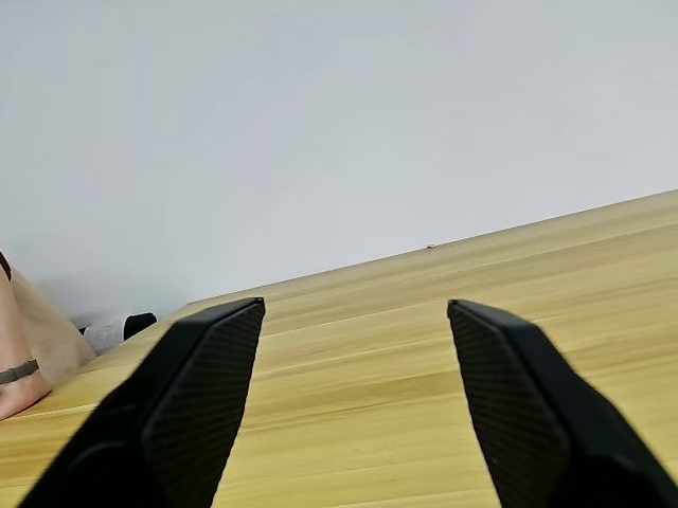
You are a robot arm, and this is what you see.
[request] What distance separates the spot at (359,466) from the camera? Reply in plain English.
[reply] Looks like 9 inches.
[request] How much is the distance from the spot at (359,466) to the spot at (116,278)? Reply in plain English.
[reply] It's about 32 inches.
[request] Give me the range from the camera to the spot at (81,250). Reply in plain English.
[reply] Its depth is about 31 inches.
